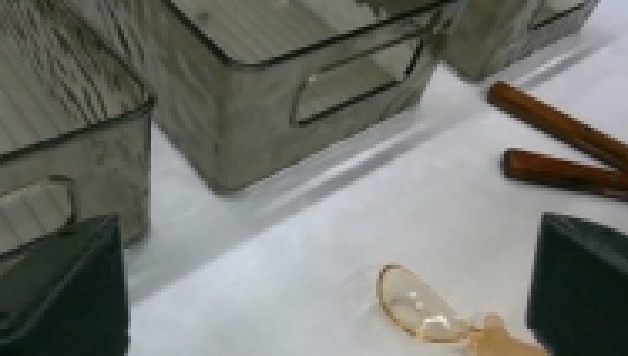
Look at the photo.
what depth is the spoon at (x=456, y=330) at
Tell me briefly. It's roughly 23.2 cm from the lens.
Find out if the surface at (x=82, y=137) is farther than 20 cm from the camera No.
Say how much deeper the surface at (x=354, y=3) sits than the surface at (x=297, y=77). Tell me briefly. Looks like 12.1 cm.
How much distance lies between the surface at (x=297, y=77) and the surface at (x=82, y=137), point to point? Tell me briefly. Straight line: 9.2 cm.
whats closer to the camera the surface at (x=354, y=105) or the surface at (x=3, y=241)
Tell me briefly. The surface at (x=3, y=241) is closer to the camera.
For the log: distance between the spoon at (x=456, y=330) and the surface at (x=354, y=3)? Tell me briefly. About 21.1 cm, straight-line.
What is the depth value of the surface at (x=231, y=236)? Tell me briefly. Maybe 24.1 cm.
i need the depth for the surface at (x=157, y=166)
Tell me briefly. Approximately 25.8 cm.
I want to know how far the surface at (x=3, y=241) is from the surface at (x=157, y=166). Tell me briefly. Roughly 7.6 cm in a straight line.
